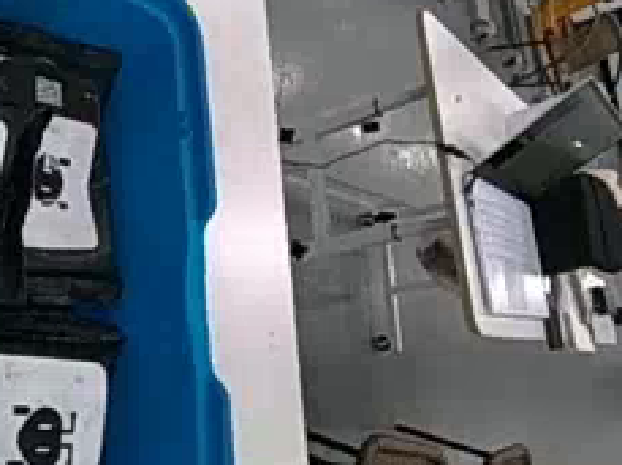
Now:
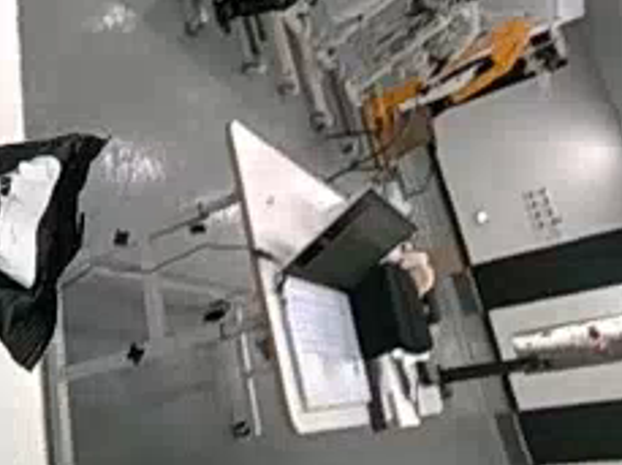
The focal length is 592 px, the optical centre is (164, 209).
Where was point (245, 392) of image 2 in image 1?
[389, 308]
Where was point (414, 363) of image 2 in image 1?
[591, 288]
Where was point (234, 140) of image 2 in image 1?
[426, 31]
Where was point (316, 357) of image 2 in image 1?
[499, 264]
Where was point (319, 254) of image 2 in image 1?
[516, 153]
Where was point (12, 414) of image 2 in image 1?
[266, 259]
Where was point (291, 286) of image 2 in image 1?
[480, 188]
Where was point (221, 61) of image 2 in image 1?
out of view
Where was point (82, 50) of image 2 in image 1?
out of view
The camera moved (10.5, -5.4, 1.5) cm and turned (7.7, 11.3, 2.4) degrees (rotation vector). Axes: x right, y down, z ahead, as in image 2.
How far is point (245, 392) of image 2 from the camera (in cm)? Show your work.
Match in image 1: (389, 308)
Lens distortion: small
Corrected for the turn = (389, 308) rotated by (-7.7, -11.3, -2.4) degrees = (273, 378)
Shift in x = 273 - 245 = 28 px
Pixels from centre = 273 - 164 = 109 px
Depth = (focal length × move right - pixels from centre × move ahead) / shift = (592 × 10.5 - 109 × 1.5) / 28 = (6216 - 163.5) / 28 = 6052.5 / 28 = 216.2 cm
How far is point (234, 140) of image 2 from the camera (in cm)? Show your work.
Match in image 1: (426, 31)
Lens distortion: small
Corrected for the turn = (426, 31) rotated by (-7.7, -11.3, -2.4) degrees = (285, 116)
Shift in x = 285 - 234 = 51 px
Pixels from centre = 285 - 164 = 121 px
Depth = (focal length × move right - pixels from centre × move ahead) / shift = (592 × 10.5 - 121 × 1.5) / 51 = (6216 - 181.5) / 51 = 6034.5 / 51 = 118.3 cm
